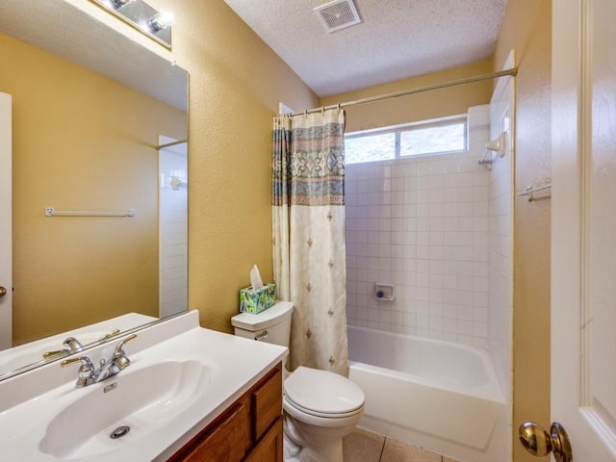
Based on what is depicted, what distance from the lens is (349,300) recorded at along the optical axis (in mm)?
2572

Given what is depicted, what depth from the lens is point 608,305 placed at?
0.35 m

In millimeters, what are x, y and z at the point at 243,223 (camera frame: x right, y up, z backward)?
(-400, 44, -1656)

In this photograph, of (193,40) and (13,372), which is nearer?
(13,372)

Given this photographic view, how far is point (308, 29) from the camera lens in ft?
5.62

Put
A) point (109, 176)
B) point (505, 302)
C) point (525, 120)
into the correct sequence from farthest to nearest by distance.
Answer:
point (505, 302) → point (525, 120) → point (109, 176)

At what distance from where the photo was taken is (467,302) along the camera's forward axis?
216 centimetres

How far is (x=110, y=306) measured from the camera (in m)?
1.02

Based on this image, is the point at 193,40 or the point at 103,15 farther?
the point at 193,40

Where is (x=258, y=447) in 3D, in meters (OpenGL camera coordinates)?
(-0.17, -0.72, -0.90)

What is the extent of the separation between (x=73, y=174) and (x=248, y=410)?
97 centimetres

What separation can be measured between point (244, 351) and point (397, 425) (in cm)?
122

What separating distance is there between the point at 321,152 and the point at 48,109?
4.34 ft

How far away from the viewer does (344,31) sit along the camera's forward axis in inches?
68.1

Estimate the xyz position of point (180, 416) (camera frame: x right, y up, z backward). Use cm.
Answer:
(-32, -47, -69)

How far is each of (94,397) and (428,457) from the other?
170 centimetres

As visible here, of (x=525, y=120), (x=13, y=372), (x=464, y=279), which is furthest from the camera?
(x=464, y=279)

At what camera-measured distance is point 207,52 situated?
1.41 m

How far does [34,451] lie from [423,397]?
1683 millimetres

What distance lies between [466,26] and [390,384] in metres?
2.29

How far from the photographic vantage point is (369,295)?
2.50m

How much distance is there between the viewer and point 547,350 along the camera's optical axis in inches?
36.7

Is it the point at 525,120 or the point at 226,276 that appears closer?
the point at 525,120
